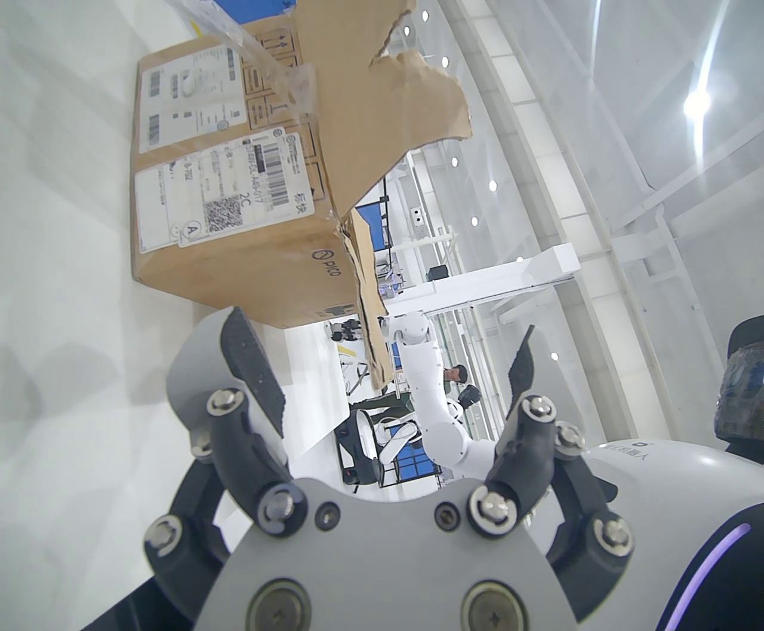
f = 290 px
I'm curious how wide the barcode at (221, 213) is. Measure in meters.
0.028 m
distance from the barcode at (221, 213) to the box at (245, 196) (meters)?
0.022 m
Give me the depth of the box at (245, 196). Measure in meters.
0.213 m
